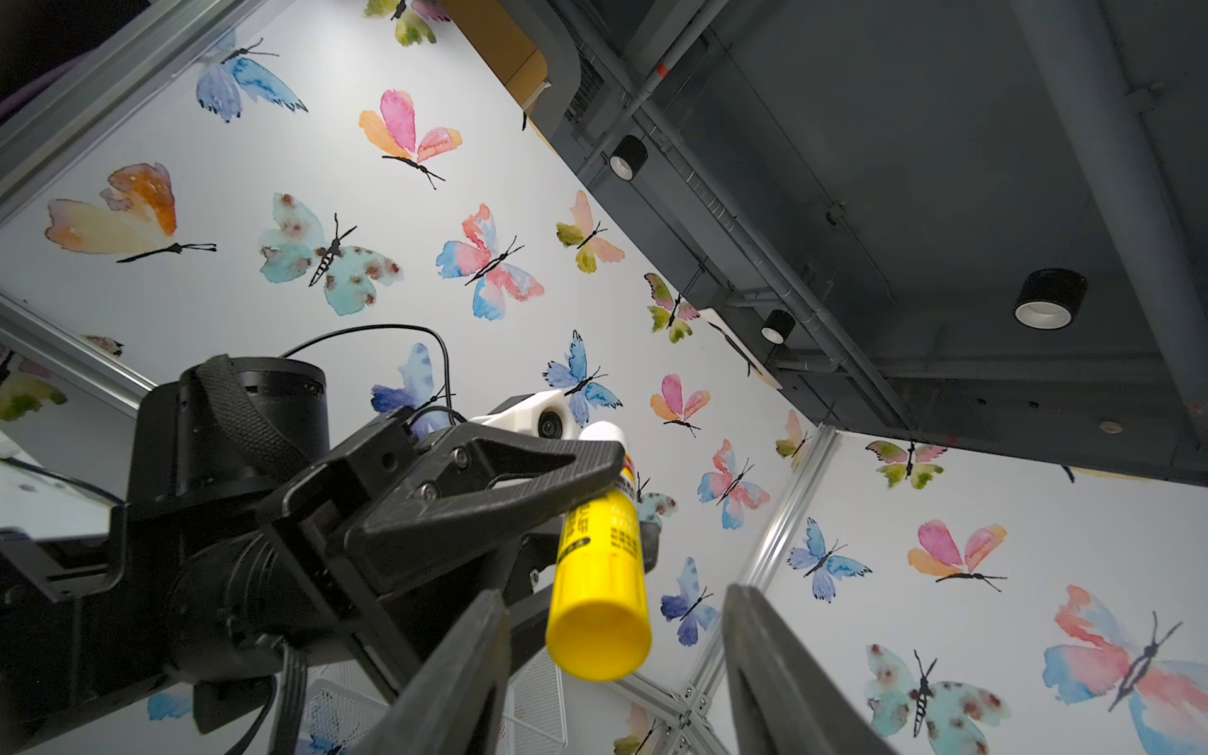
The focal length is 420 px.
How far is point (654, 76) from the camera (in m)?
1.98
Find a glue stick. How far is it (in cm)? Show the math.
Pixel: (602, 589)
Edges: (555, 574), (642, 564)
Size in pixels = sqrt((642 - 555)^2 + (574 - 564)^2) = 88 px
True size ≈ 2.1 cm
Distance = focal length * true size / size in pixels = 420 * 2.1 / 88 = 10.0 cm
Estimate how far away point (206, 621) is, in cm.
14.8
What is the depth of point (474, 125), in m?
0.59
